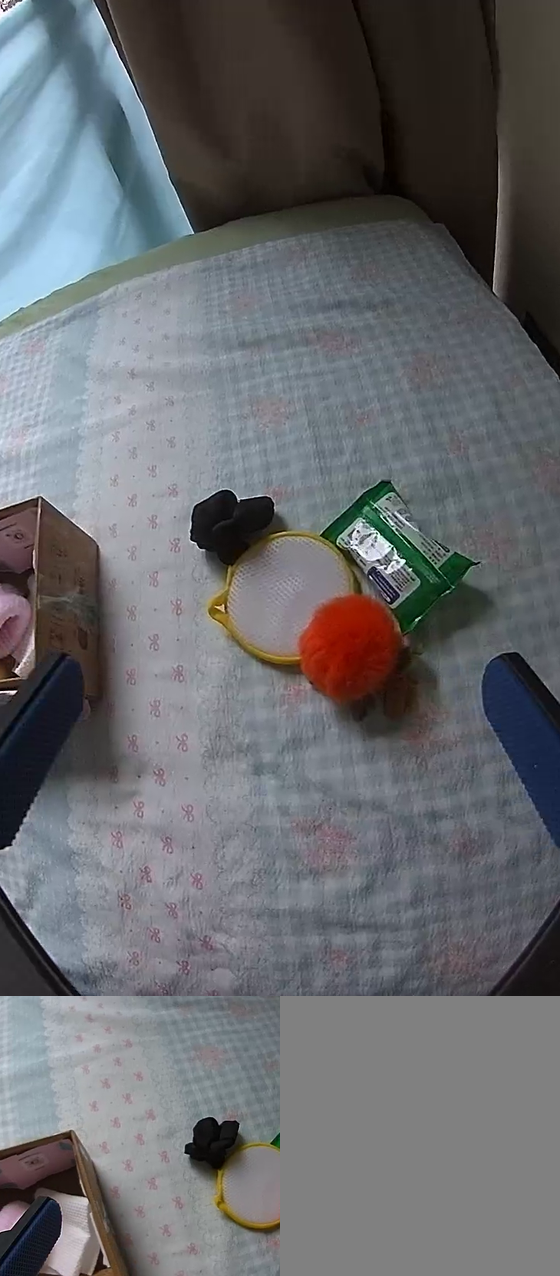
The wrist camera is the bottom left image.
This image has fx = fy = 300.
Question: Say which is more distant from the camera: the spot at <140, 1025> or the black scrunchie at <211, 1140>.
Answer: spot at <140, 1025>

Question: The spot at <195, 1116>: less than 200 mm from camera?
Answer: no

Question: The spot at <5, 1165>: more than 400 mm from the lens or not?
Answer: no

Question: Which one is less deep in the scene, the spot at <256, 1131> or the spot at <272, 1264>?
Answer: spot at <272, 1264>

